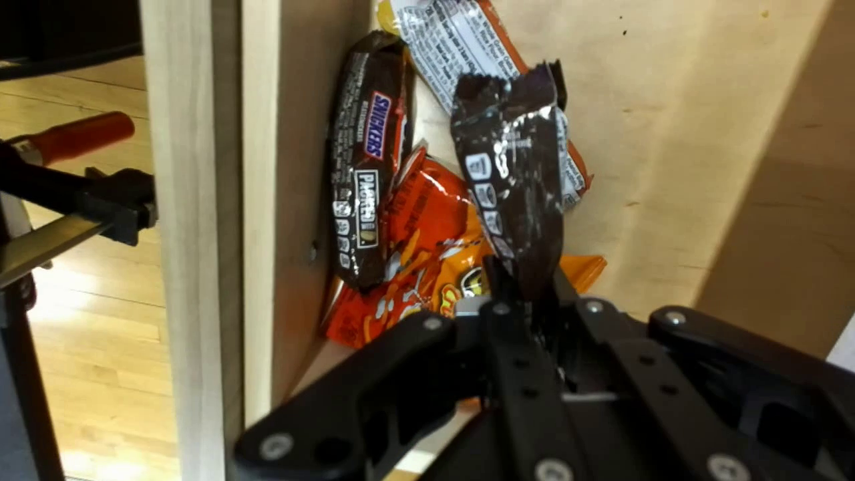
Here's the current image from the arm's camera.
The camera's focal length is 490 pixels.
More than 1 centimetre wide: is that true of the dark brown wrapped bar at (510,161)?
Yes
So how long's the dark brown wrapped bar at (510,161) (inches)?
2.1
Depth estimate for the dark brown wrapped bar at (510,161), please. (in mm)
124
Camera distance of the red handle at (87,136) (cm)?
31.3
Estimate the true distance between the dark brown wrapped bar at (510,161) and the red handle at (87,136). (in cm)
30.9
